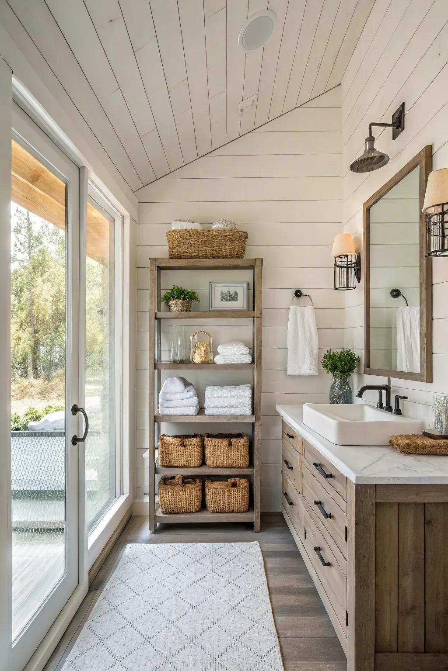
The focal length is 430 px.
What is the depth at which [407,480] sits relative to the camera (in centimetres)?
135

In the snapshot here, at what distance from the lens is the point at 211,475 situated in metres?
3.14

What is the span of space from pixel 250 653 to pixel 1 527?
1107 millimetres

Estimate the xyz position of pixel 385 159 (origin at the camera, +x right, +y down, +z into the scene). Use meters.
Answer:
(0.78, -0.85, 2.06)

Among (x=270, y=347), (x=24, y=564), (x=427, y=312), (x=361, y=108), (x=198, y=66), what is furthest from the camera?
(x=270, y=347)

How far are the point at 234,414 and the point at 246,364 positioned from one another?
341mm

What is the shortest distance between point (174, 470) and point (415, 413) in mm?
1602

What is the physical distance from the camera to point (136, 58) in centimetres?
196

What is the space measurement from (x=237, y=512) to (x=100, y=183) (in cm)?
222

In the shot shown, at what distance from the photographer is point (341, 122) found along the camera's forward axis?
3.13 meters

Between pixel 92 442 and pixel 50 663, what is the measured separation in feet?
3.38

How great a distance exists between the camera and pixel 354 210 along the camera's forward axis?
2.83m

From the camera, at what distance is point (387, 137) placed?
7.43ft

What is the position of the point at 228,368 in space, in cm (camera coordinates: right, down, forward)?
(3, 22, 284)

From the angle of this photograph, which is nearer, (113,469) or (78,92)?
(78,92)

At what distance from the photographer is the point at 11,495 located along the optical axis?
4.58ft

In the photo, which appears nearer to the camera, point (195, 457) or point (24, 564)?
point (24, 564)

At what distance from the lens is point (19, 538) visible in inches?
59.9

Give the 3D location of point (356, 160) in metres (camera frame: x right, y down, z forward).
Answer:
(0.65, -0.86, 2.12)

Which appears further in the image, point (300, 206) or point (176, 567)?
point (300, 206)

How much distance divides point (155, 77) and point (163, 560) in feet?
8.51

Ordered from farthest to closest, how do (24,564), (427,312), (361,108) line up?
(361,108), (427,312), (24,564)

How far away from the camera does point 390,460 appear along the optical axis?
4.98 ft
